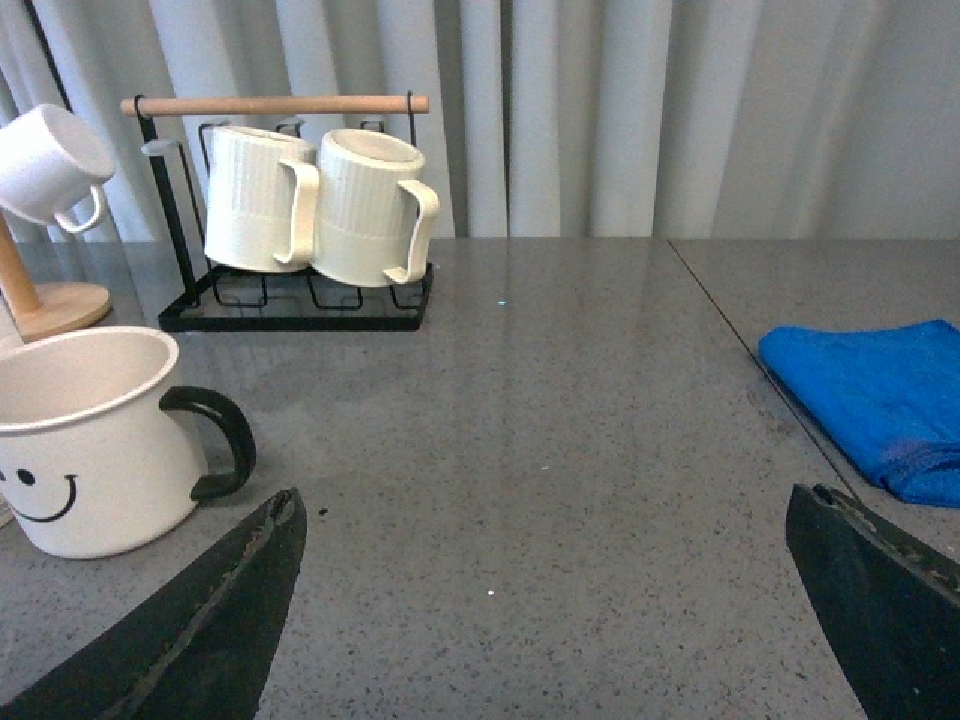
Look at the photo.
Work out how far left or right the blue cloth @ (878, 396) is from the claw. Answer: right: 242 millimetres
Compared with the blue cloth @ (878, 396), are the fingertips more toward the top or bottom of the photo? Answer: bottom
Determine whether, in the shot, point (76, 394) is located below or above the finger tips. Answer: above
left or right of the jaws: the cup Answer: left
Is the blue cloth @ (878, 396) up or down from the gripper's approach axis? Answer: down
